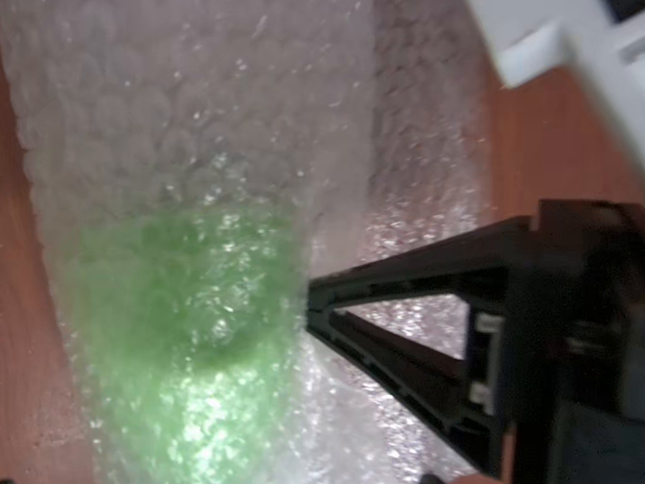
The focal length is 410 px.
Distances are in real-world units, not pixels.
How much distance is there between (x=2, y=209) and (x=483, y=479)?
1.096 feet

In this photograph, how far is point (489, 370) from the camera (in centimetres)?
14.2

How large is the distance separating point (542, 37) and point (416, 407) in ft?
0.372

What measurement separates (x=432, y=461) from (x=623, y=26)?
0.254m

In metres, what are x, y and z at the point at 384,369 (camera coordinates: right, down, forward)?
(0.021, 0.046, 0.166)

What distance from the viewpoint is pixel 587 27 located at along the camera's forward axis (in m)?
0.097

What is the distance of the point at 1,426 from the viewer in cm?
15.6

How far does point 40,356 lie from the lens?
0.160m

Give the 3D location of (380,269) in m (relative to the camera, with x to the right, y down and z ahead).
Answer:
(0.019, 0.010, 0.163)

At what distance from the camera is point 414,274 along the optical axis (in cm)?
15.6

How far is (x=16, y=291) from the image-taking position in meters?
0.152

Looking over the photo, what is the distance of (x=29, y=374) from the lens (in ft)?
0.522

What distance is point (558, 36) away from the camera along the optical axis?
0.098m

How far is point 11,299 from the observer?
151mm

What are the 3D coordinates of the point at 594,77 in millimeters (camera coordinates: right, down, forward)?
(53, -31, 100)
